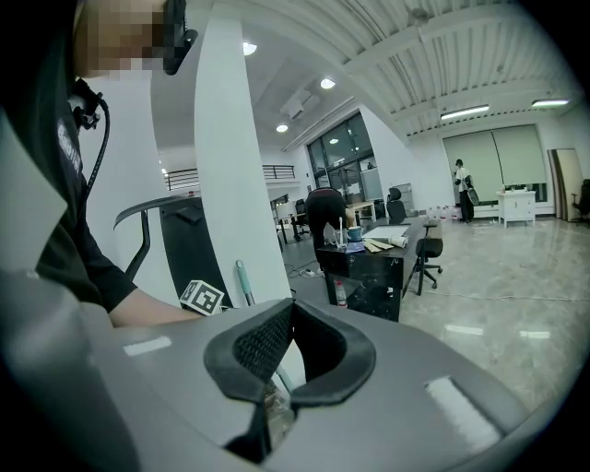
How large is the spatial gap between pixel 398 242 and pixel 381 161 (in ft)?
17.261

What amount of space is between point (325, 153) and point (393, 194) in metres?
6.071

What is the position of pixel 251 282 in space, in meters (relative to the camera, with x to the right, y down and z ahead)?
(-0.142, 0.167, 0.419)

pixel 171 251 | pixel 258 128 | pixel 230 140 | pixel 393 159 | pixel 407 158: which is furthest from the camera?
pixel 258 128

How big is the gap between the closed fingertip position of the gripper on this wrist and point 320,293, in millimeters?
1351

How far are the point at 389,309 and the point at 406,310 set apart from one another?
1.862ft

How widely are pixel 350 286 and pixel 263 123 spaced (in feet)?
23.414

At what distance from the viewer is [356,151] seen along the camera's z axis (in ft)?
17.314

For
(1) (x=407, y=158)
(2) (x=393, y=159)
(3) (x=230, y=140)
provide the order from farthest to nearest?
(2) (x=393, y=159)
(1) (x=407, y=158)
(3) (x=230, y=140)

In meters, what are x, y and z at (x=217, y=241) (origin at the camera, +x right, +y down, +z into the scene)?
(-0.223, 0.031, 0.365)

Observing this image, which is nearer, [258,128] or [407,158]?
[407,158]

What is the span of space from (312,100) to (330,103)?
0.786 m

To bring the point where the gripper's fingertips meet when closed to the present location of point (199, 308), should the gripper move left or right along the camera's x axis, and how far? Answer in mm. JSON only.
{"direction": "left", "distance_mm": 200}

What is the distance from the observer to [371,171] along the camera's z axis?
194.21 inches

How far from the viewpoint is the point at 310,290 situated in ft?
4.560

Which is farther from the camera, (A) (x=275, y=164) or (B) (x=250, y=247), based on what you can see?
(A) (x=275, y=164)

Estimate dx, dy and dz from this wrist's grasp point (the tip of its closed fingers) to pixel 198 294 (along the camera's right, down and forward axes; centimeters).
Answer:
(-20.8, 8.9, 15.0)

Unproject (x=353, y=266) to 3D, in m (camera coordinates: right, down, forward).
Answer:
(0.295, 0.186, 0.667)

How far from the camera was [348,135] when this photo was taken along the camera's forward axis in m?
5.317

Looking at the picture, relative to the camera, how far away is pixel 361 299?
982mm

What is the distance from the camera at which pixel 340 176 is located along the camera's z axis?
20.266 ft

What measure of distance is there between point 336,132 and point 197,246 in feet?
24.129

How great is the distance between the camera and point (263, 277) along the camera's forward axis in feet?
1.458

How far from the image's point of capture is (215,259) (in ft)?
2.417

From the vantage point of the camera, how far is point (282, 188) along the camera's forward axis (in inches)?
284.15

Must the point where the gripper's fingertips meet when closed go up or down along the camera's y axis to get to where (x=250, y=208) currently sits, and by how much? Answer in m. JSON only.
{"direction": "up", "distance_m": 0.121}

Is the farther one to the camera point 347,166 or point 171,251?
point 347,166
